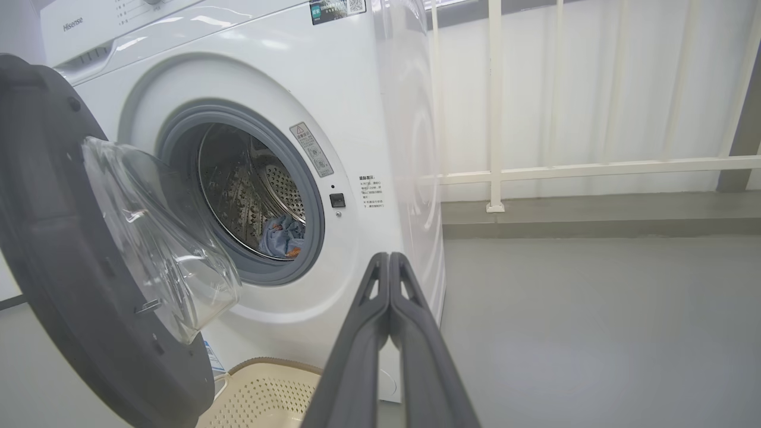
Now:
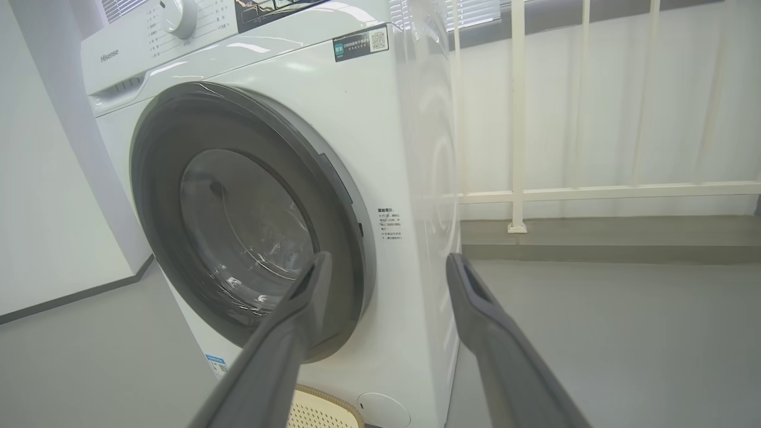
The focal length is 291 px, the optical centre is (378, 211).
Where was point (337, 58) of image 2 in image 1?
[315, 21]
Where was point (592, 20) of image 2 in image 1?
[566, 1]
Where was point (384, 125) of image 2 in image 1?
[364, 91]
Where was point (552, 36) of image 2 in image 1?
[528, 16]
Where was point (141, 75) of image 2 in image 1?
[108, 44]
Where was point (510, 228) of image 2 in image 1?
[489, 208]
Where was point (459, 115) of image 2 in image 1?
[439, 95]
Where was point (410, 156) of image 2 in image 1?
[390, 124]
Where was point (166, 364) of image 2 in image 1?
hidden
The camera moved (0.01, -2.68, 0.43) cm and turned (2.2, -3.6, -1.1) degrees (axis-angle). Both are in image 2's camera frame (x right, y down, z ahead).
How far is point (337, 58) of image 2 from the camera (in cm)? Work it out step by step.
In image 1: (315, 21)
Lens distortion: small
Corrected for the turn = (315, 21) rotated by (-2.2, 3.6, 1.1) degrees = (339, 38)
Shift in y = 38 - 58 = -20 px
Pixels from centre = 38 - 211 = -173 px
Depth = (focal length · move down - pixels from centre · move ahead) / shift = (291 · (-2.68) - (-173) · 0.43) / (-20) = (-779.88 - (-74.39)) / (-20) = -705.49 / (-20) = 35.3 cm
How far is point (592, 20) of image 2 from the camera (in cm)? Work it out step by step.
In image 1: (566, 1)
Lens distortion: too large to triangulate
Depth by eye ≈ 84.5 cm
